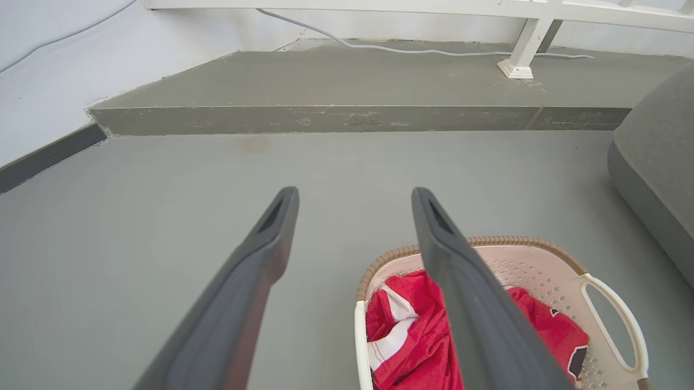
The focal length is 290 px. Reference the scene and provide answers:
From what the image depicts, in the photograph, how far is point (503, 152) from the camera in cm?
64.4

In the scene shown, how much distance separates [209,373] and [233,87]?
26.52 inches

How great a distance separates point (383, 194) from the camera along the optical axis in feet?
1.83

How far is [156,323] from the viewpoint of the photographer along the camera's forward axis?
0.40 metres

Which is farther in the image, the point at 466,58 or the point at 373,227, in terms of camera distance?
the point at 466,58

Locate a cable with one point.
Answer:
(415, 51)

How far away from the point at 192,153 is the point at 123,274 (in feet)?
0.87

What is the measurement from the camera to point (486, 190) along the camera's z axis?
578mm

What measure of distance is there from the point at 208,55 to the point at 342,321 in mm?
680

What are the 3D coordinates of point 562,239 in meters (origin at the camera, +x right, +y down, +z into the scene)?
(0.397, 0.082, 0.518)

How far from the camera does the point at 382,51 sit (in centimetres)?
74.9

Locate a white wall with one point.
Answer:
(29, 67)

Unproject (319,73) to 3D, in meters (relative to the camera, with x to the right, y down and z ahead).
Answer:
(-0.068, -0.297, 0.672)

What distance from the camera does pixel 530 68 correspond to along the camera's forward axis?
746 mm

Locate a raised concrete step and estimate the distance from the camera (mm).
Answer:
[334,116], 617 mm

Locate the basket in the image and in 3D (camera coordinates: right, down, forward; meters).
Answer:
(533,266), at (0.248, 0.096, 0.378)

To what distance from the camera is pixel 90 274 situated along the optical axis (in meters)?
0.43

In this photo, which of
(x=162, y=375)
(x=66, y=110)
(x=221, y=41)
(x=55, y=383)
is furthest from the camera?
(x=221, y=41)

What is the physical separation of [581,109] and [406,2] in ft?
1.62

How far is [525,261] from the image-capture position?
0.38 m

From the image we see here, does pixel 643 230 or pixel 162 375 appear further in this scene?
pixel 643 230
